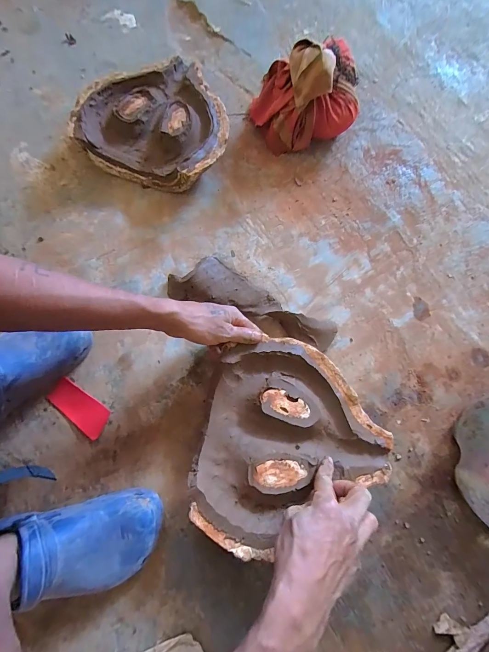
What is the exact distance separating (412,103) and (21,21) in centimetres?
85.1

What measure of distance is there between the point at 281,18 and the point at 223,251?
57.4 centimetres

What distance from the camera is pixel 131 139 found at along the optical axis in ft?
1.79

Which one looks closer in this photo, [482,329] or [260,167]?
[482,329]

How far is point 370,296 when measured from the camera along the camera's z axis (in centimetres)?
52.3

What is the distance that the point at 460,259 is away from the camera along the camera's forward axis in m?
0.53

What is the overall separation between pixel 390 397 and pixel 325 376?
130 millimetres

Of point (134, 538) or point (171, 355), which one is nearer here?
point (134, 538)

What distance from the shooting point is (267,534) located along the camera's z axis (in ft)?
1.24

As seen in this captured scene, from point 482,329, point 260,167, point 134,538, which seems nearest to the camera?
point 134,538

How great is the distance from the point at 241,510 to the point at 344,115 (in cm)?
65.8

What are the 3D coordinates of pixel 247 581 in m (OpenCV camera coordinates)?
(0.004, 0.361, 0.421)

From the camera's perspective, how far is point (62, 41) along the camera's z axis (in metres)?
0.63

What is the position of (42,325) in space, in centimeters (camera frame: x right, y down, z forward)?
(-22.5, -0.1, 33.2)

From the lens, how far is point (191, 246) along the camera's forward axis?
1.756 ft

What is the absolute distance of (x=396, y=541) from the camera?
434 millimetres

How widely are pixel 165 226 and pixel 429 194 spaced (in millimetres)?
499

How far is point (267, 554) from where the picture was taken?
370 millimetres

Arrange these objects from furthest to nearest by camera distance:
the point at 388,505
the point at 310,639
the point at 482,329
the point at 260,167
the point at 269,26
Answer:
1. the point at 269,26
2. the point at 260,167
3. the point at 482,329
4. the point at 388,505
5. the point at 310,639

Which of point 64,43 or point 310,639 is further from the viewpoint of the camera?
point 64,43

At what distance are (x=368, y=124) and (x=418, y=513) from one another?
702mm

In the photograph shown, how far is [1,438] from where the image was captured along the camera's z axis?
1.507ft

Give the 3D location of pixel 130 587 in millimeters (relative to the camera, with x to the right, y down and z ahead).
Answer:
(-157, 362, 412)
